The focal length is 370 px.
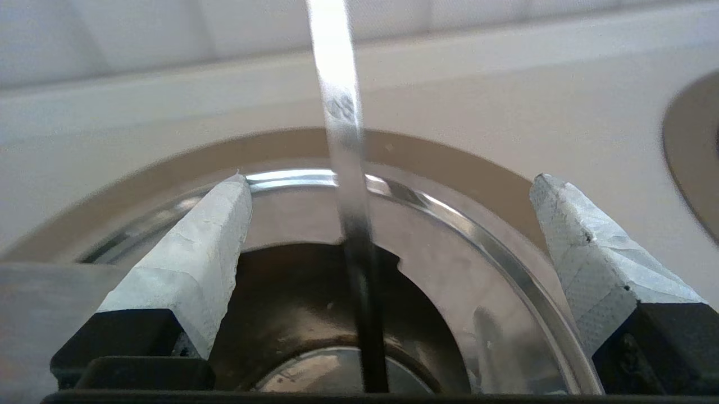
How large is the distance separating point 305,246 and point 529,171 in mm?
138

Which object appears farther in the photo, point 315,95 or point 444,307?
point 315,95

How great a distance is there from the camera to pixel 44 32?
24.1 cm

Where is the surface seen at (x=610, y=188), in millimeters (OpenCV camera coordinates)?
(140, -10, 202)

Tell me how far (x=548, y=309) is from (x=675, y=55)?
265 mm

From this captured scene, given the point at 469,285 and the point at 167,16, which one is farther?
the point at 167,16

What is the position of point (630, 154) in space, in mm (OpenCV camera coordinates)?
(163, -32, 219)

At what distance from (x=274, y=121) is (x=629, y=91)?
0.834ft

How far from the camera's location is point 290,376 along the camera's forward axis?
14.7 centimetres

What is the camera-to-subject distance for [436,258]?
0.178 metres

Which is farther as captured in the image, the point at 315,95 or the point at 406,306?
the point at 315,95

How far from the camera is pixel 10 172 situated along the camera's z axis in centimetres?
24.2

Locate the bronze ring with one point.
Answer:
(437, 165)

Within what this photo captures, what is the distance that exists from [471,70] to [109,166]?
26.6 centimetres

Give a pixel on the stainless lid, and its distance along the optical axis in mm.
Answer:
(449,264), 176 mm

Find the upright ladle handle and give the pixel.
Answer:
(337, 83)

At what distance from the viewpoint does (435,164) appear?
0.220m

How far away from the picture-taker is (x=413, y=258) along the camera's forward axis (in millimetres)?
180

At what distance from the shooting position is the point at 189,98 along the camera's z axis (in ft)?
0.861

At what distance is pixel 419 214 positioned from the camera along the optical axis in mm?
199
